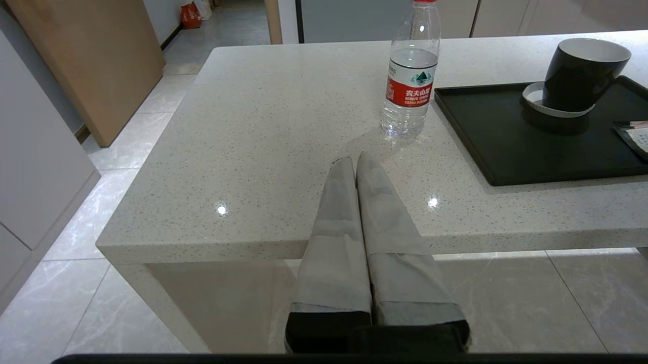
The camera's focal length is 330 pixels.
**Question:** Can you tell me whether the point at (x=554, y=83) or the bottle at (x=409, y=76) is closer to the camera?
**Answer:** The bottle at (x=409, y=76)

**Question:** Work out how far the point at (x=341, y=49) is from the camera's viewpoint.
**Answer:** About 76.9 cm

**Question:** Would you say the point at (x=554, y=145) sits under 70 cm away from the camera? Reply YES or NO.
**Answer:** YES

